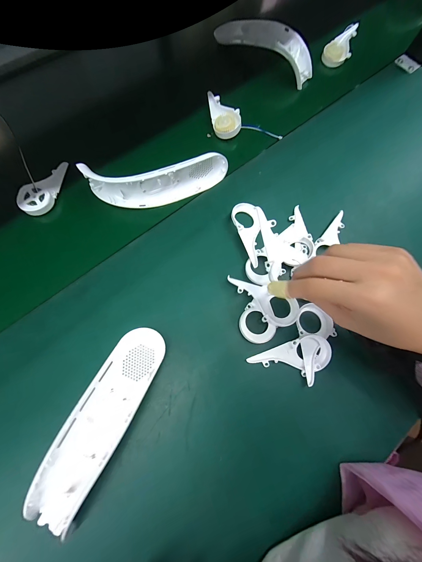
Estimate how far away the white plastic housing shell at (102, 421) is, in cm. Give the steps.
Endpoints: (151, 328), (39, 526)
Actual span ~ 22.6 cm
Apparent span = sqrt((151 - 39)**2 + (526 - 328)**2) = 227 px
Focal length ~ 230 px
Distance from the camera = focal length * actual span / apparent span = 230 * 22.6 / 227 = 22.9 cm
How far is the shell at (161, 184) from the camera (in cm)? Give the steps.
Endpoints: (82, 175), (228, 163)
Actual span ~ 20.3 cm
Apparent span = sqrt((228 - 82)**2 + (175 - 163)**2) = 146 px
Distance from the camera = focal length * actual span / apparent span = 230 * 20.3 / 146 = 32.0 cm
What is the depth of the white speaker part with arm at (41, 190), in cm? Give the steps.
Endpoints: (16, 197), (68, 166)
Actual span ~ 8.7 cm
Apparent span = sqrt((68 - 16)**2 + (197 - 166)**2) = 61 px
Distance from the camera = focal length * actual span / apparent span = 230 * 8.7 / 61 = 32.8 cm
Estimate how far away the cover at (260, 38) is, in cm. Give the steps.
Endpoints: (220, 25), (311, 78)
Actual span ~ 19.2 cm
Apparent span = sqrt((311 - 220)**2 + (78 - 25)**2) = 105 px
Distance from the camera = focal length * actual span / apparent span = 230 * 19.2 / 105 = 42.1 cm
